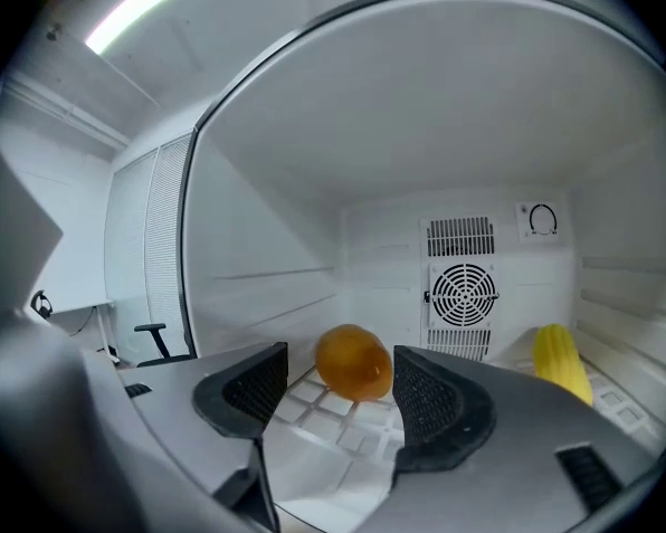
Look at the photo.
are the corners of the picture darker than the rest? yes, the corners fade to black, like you'd get with a wide fisheye lens.
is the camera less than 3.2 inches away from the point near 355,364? Nope.
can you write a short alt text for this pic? a gripper reaches toward a round orange-brown item inside a white fridge-like compartment, with a yellow item off to the right.
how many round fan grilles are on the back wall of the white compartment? just one
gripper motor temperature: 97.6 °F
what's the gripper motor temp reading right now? the gripper motor is reading 97.6 °F.
